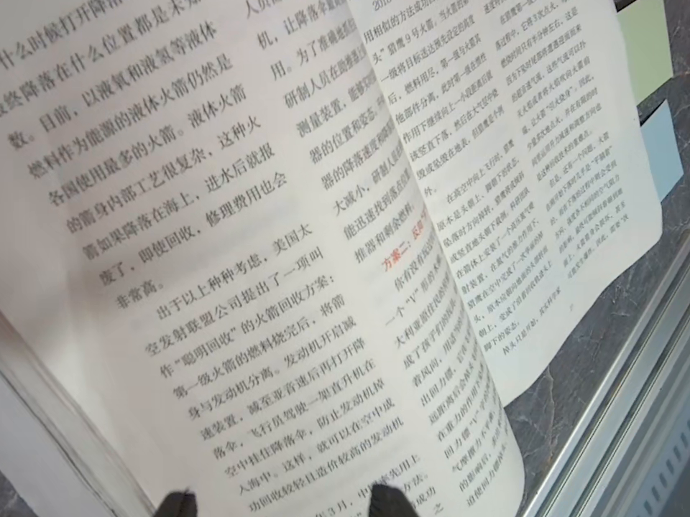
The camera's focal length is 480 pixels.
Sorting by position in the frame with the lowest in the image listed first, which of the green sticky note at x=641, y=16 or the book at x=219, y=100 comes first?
the book
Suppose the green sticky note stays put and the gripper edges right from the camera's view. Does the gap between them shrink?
yes
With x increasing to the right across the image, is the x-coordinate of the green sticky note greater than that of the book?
yes
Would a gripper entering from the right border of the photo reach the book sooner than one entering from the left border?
no
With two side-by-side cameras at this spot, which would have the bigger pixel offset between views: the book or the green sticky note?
the book
